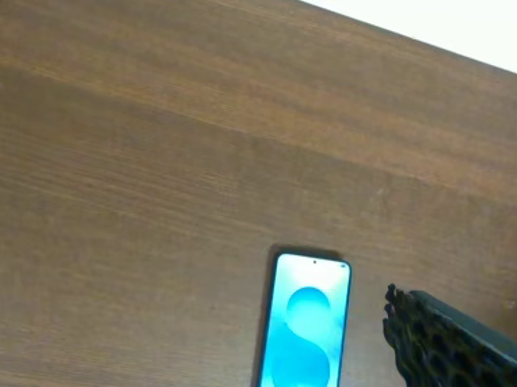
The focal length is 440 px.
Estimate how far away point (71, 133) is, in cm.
39.5
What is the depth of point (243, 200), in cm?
41.7
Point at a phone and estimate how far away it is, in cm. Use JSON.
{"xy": [311, 277], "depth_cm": 41.1}
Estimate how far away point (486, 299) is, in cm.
45.2
